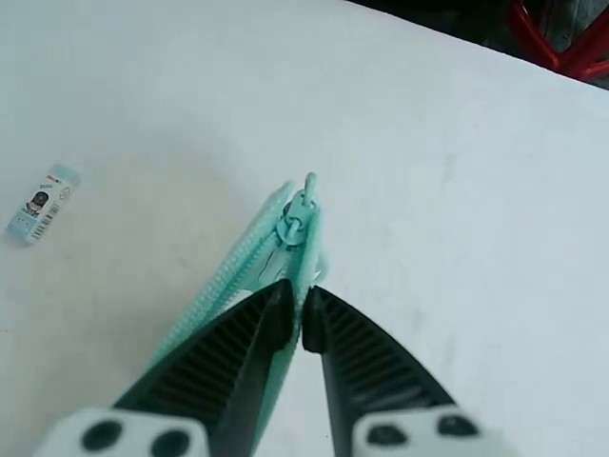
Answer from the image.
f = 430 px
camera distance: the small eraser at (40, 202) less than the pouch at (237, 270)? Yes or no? No.
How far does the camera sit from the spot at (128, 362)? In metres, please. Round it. 0.29 metres.
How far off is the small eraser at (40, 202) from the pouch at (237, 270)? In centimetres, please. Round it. 20 centimetres.
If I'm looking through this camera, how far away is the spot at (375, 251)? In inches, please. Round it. 13 inches.
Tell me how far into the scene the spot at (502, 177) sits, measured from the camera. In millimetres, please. 344 millimetres.
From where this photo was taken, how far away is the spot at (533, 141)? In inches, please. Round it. 14 inches.
